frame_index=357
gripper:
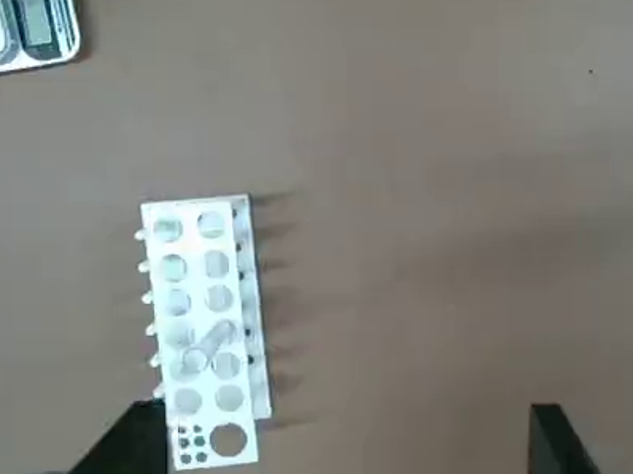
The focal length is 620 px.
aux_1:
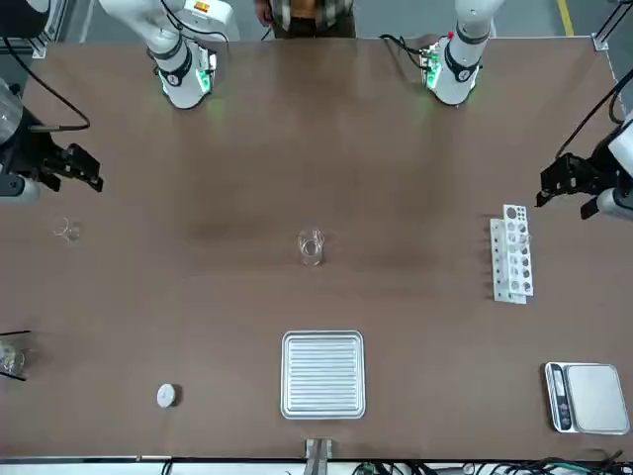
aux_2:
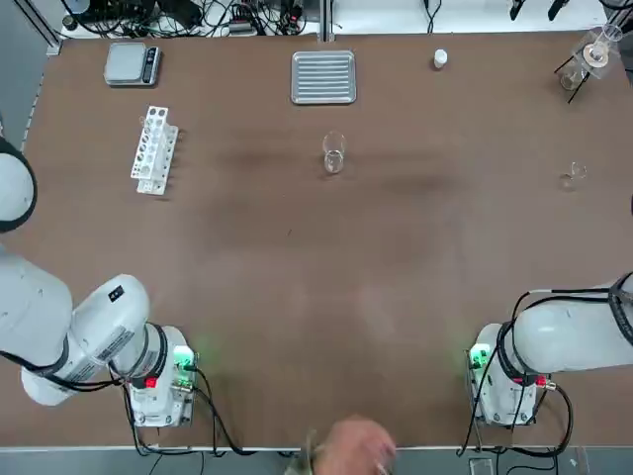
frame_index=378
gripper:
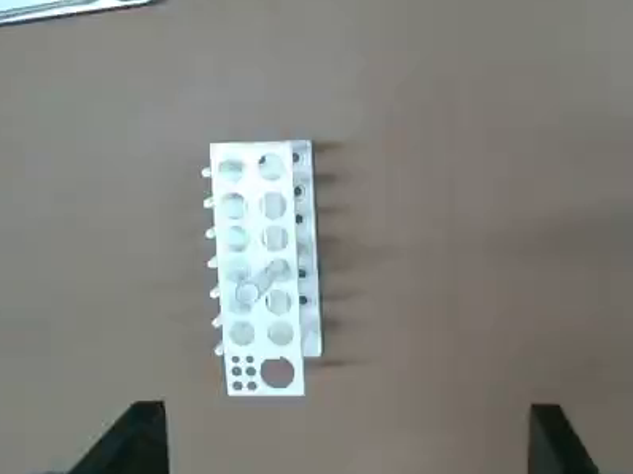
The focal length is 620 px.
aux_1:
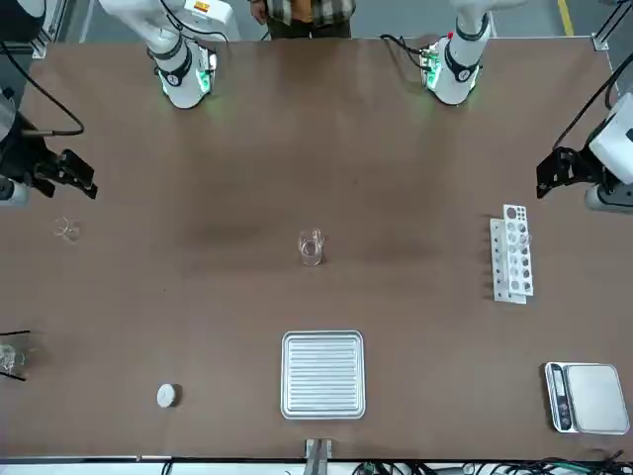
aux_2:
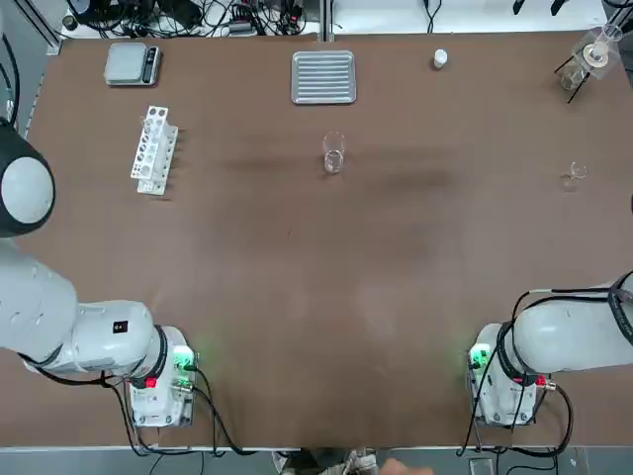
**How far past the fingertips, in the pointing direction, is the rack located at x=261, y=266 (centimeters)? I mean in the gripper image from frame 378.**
37.3cm.

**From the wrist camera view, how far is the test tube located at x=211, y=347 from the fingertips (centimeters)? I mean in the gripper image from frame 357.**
38.6cm.

